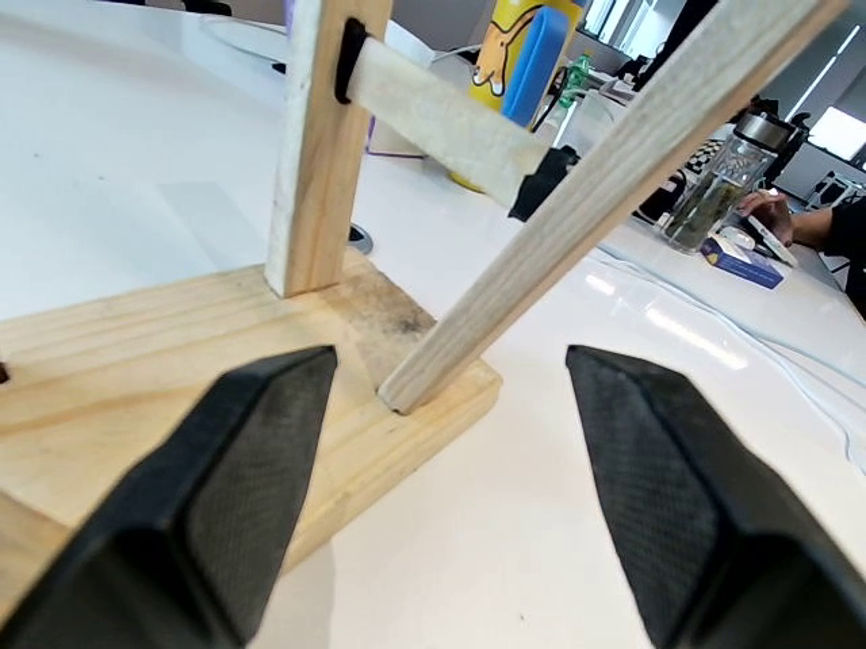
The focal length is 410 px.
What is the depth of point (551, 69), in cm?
36.5
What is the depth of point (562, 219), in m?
0.11
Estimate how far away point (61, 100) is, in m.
0.31
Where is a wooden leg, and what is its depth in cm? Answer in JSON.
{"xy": [747, 39], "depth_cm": 8.1}
